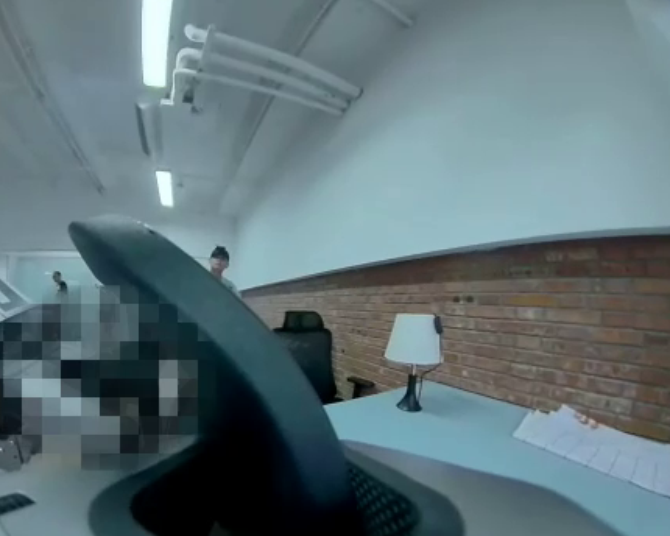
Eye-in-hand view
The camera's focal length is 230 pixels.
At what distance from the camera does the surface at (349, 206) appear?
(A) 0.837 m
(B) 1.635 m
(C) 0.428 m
B
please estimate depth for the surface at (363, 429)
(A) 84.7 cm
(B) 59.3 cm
B
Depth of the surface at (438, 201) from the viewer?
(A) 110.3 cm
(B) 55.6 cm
A
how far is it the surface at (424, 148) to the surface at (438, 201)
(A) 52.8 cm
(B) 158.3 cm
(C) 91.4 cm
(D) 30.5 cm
D
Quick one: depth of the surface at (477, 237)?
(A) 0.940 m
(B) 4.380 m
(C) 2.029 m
A
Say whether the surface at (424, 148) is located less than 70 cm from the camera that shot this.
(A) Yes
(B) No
B
